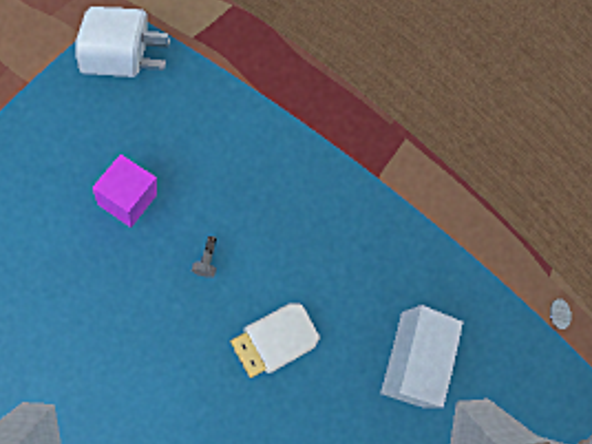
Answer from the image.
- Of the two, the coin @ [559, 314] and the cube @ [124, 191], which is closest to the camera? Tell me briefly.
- It looks like the cube is nearer.
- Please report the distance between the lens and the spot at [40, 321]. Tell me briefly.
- The depth is 25.9 centimetres.
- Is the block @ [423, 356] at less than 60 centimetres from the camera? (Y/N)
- Y
